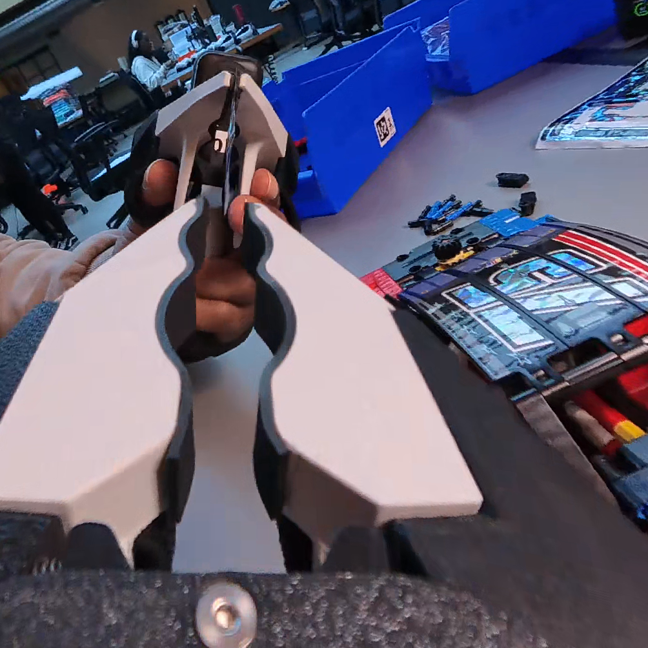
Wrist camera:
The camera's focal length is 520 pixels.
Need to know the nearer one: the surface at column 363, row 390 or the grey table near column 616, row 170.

the surface at column 363, row 390

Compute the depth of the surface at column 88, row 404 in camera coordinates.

about 7.3 cm

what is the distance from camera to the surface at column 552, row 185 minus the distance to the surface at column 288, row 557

about 16.4 cm

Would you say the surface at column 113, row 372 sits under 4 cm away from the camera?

no

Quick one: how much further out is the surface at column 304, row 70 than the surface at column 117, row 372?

about 61.7 cm

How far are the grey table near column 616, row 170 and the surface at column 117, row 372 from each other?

about 38.7 cm

